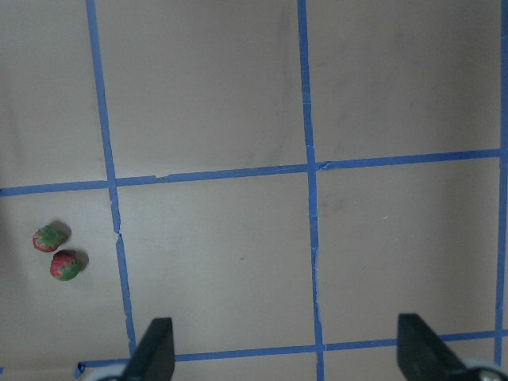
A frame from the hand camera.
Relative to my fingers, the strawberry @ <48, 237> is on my left.
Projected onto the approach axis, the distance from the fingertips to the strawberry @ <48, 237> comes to 10.7in.
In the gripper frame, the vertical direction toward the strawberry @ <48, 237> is down.
